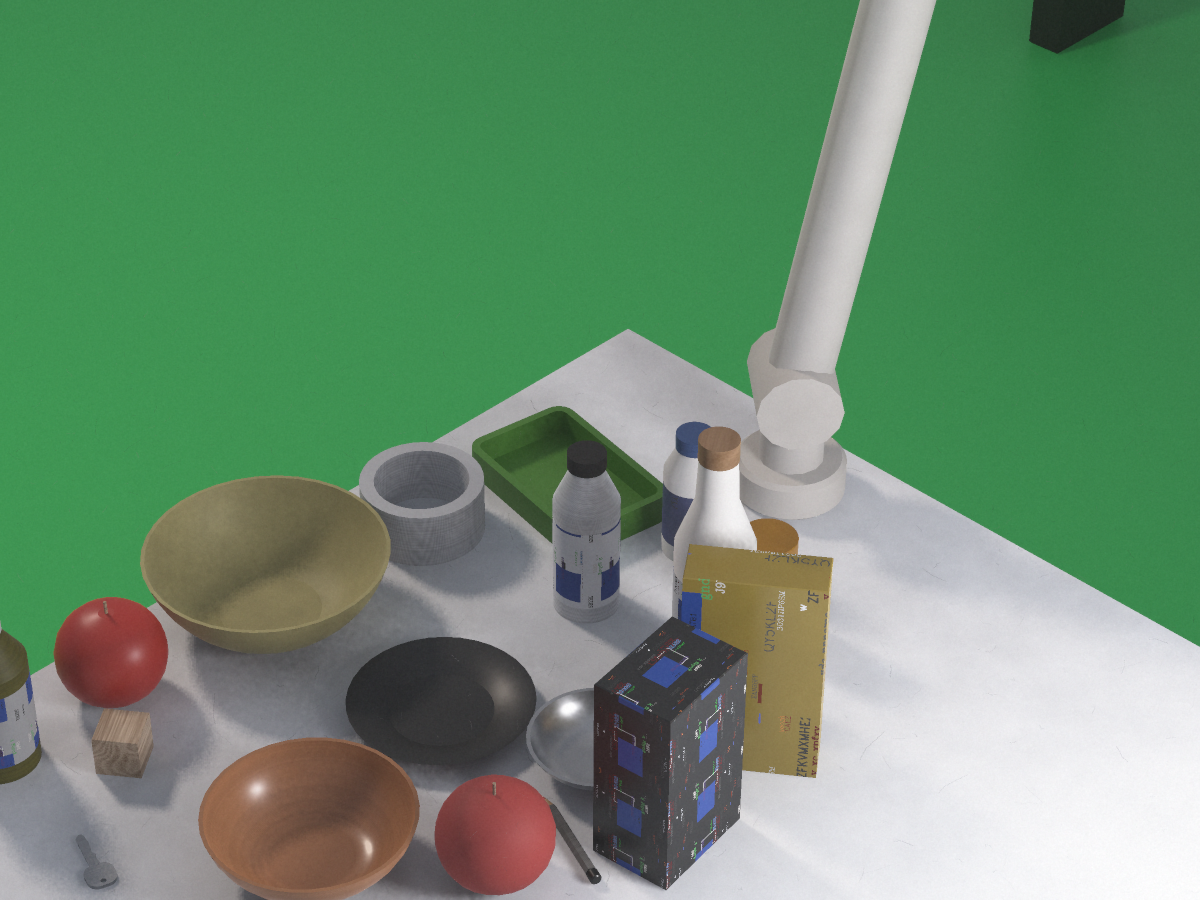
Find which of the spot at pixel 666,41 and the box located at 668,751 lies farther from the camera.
spot at pixel 666,41
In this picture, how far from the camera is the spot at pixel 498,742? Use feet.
6.8
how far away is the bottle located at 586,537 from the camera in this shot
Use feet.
7.0
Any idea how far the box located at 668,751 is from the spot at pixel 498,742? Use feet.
0.7
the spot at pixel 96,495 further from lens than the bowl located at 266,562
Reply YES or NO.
YES.
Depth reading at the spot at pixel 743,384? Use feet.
12.7
